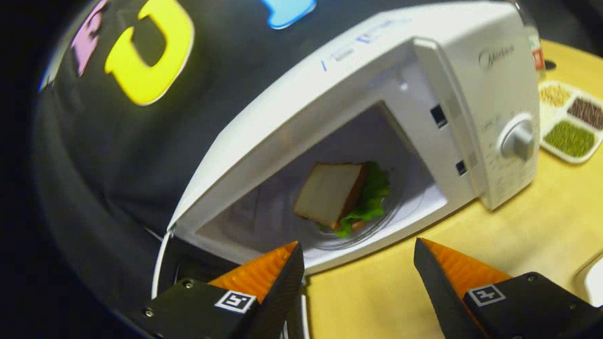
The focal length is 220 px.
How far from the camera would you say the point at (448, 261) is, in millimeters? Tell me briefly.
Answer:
Seen from the camera, the point at (448, 261) lies at a depth of 93mm.
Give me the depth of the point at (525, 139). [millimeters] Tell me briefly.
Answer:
Along the camera's viewing axis, the point at (525, 139) is 97mm out.
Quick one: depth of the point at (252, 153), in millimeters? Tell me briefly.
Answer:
Seen from the camera, the point at (252, 153) lies at a depth of 150mm.
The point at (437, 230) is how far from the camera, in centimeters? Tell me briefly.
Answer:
Seen from the camera, the point at (437, 230) lies at a depth of 24.4cm.
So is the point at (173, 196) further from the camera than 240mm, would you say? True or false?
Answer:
true
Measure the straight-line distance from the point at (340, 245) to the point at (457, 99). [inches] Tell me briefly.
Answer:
Taking depth into account, the point at (340, 245) and the point at (457, 99) are 10.3in apart.
